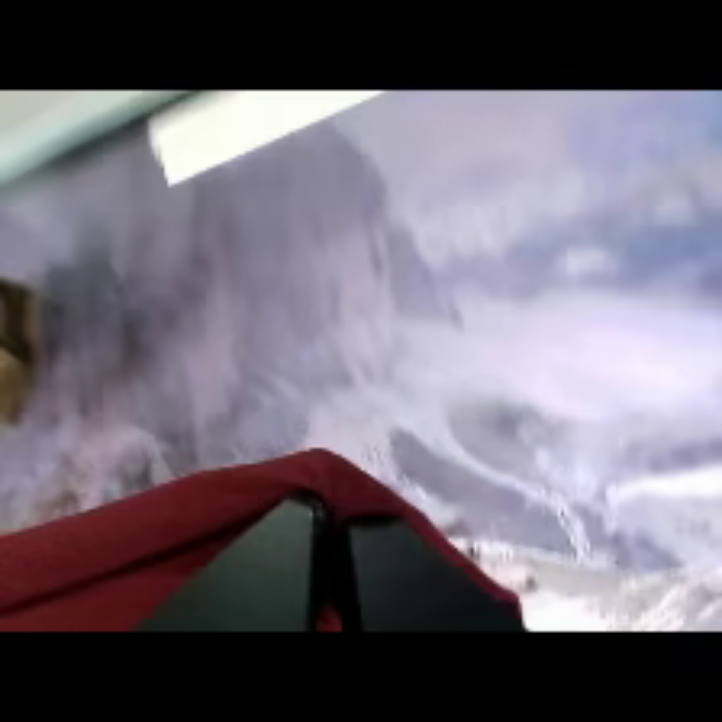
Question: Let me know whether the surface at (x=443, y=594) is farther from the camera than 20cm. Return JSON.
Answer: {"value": false}

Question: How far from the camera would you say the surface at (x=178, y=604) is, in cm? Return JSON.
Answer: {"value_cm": 10.4}

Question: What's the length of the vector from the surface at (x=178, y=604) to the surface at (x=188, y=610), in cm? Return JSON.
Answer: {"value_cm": 0.3}

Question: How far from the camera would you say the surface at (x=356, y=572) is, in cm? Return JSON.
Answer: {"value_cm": 11.6}

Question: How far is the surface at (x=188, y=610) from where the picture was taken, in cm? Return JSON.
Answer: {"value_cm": 10.2}

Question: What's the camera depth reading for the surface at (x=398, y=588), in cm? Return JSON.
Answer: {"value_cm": 11.0}

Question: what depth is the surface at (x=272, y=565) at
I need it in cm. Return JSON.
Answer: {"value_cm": 11.8}

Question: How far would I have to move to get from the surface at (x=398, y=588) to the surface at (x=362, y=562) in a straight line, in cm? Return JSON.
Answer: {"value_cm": 1.3}

